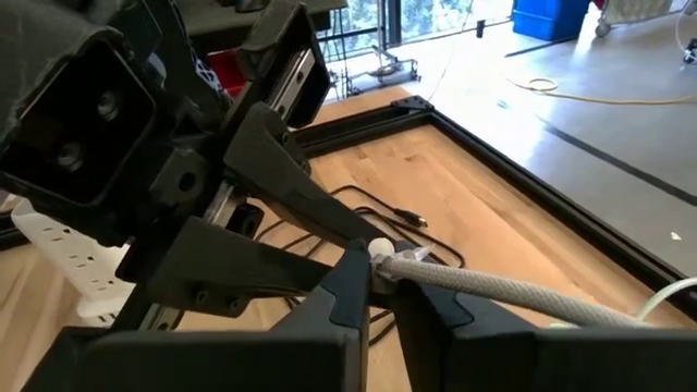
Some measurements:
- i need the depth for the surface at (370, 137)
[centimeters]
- Roughly 61.2 cm.
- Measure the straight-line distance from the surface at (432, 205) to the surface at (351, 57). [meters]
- roughly 3.206 m
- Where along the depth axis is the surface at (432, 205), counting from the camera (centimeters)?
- It's 46.6 cm away.
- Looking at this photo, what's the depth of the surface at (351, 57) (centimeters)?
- The surface at (351, 57) sits about 337.4 cm away.
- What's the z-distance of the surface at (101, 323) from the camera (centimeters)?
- Approximately 36.6 cm.
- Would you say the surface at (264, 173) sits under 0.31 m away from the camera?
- yes
